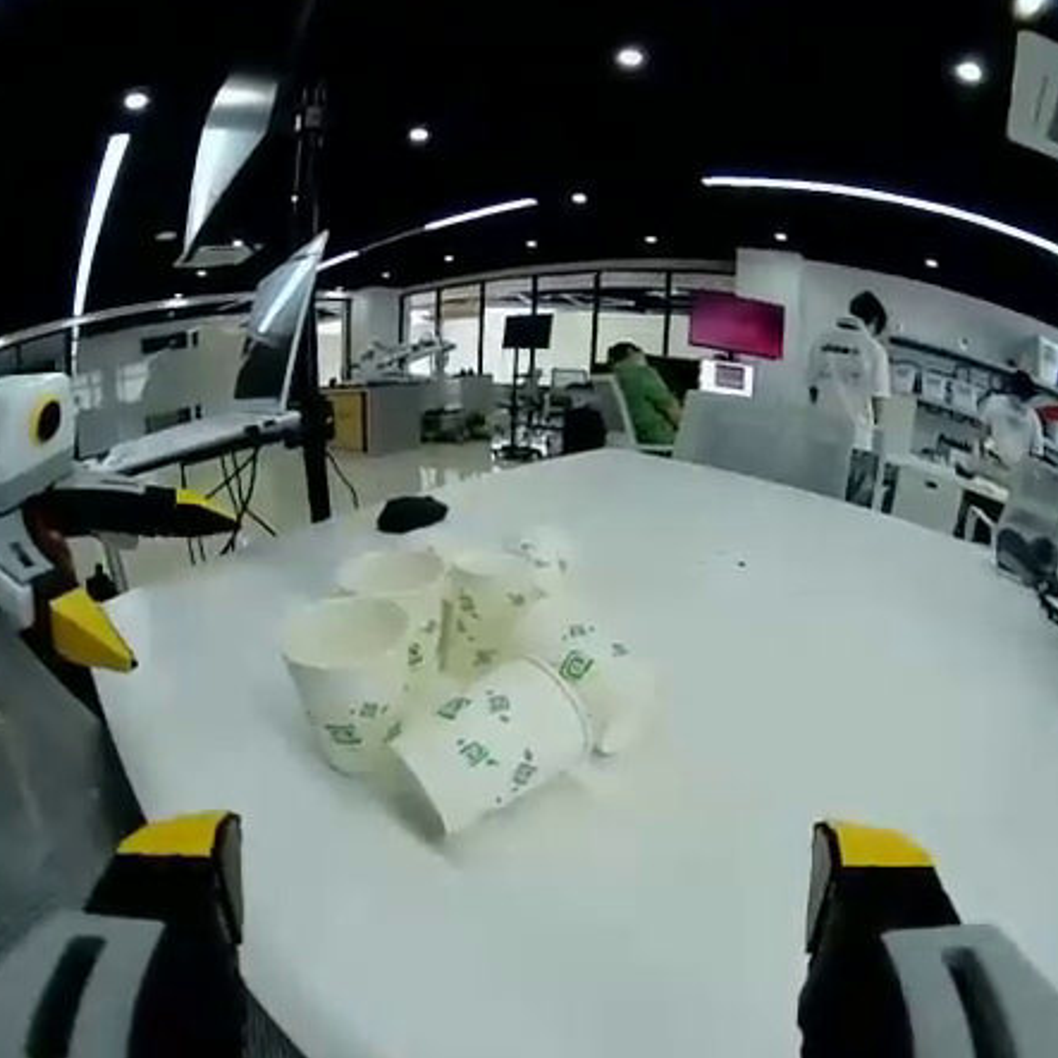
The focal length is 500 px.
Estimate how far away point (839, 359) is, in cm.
181.1
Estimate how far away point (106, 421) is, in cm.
392.2
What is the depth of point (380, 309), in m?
5.01
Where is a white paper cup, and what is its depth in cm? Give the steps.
Position in the image: (560, 631)
Opposite edges: (535, 605), (643, 732)
Apparent size = sqrt((643 - 535)^2 + (732 - 605)^2) = 167 px
Physical size ≈ 10.2 cm
Distance = focal length * physical size / apparent size = 500 * 10.2 / 167 = 30.5 cm
